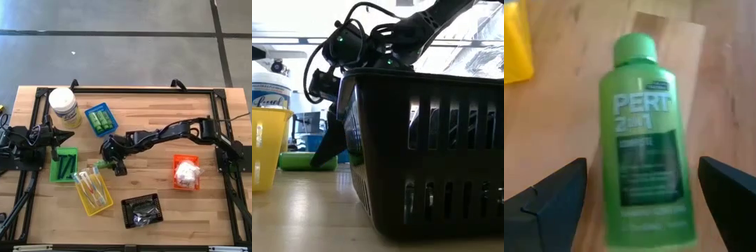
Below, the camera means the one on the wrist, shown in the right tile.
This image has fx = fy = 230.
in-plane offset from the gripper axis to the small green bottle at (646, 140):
left: 0.2 cm and up: 2.0 cm
